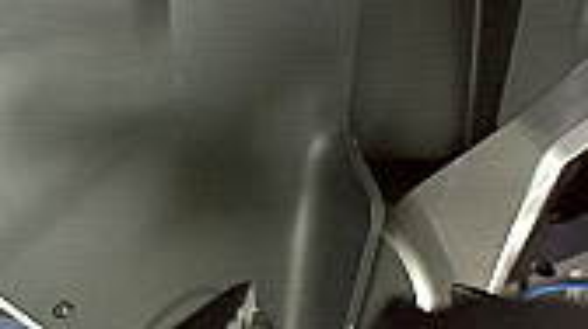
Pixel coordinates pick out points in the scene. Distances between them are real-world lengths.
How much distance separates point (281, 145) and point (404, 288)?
120mm

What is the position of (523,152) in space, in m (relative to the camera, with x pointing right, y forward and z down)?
(0.119, 0.159, -0.011)

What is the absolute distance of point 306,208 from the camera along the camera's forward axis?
8.52 inches

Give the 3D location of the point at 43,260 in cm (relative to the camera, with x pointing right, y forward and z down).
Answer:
(-12.4, 15.7, 4.4)

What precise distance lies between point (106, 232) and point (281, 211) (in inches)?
4.08

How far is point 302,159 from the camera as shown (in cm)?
21.1

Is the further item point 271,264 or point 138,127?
point 271,264

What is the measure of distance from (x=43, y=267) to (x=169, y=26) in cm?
13.9

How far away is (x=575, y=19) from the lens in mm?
333

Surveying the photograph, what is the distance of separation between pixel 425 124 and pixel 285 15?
18.8cm

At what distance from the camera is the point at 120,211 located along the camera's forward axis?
0.17 meters

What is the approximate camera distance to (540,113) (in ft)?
0.51

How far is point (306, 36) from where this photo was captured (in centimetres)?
19.7

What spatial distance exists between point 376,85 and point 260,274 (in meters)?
0.18

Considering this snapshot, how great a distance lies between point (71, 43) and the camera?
0.472ft

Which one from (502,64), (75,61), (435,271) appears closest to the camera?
(75,61)

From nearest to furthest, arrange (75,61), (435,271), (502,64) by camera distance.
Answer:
(75,61) → (435,271) → (502,64)

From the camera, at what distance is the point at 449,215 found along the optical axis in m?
0.18

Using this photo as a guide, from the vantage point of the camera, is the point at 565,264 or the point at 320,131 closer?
the point at 565,264

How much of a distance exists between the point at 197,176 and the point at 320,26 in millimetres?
122

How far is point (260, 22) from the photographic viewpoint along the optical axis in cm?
18.2

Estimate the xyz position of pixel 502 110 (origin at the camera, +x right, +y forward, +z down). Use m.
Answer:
(0.211, 0.309, -0.063)
